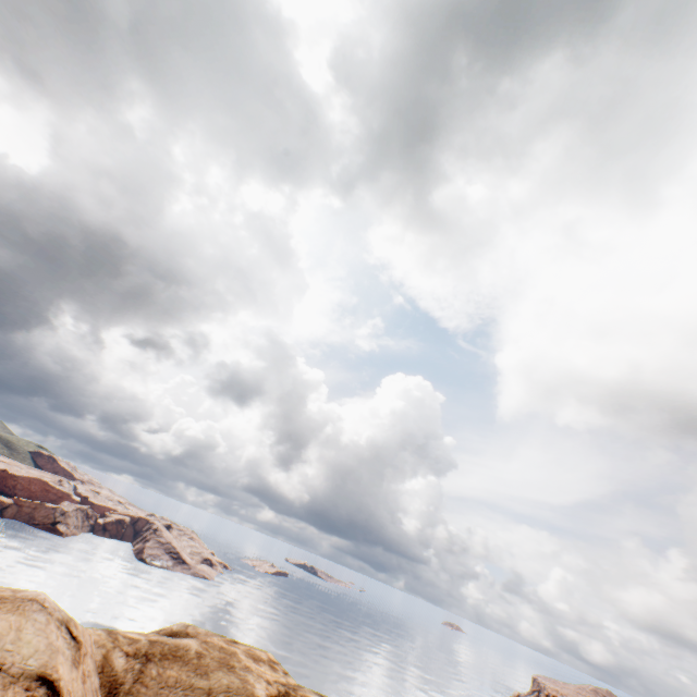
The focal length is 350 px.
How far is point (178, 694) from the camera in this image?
192 inches

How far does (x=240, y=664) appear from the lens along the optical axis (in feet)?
18.6

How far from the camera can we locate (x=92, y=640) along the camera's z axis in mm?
4102

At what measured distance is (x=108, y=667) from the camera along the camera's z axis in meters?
4.85

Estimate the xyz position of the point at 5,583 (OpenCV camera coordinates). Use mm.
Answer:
(-71254, 48824, 72500)

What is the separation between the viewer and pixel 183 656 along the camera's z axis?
5.53 meters

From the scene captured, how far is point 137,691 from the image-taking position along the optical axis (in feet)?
15.5

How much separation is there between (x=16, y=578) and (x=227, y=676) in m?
110

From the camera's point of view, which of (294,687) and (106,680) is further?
(294,687)

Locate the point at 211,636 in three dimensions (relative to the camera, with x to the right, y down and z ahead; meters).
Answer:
(-2.65, 5.59, 6.76)

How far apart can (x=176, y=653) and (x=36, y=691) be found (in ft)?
11.1

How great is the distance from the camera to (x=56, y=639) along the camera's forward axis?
137 inches

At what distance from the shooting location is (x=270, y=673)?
18.5 feet

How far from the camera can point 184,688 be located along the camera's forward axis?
498 cm

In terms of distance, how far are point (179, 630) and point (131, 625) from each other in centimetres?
9743

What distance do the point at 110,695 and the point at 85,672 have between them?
5.05ft

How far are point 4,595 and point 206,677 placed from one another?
319cm

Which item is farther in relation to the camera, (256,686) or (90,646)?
(256,686)

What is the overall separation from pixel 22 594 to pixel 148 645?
8.86 feet

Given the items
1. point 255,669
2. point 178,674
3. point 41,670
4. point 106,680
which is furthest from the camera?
point 255,669

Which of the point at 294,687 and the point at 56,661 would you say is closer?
the point at 56,661

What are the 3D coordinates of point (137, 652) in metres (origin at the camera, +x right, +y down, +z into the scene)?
(-3.19, 4.60, 5.27)

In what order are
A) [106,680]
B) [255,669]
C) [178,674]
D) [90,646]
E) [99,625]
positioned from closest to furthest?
[90,646], [106,680], [178,674], [255,669], [99,625]
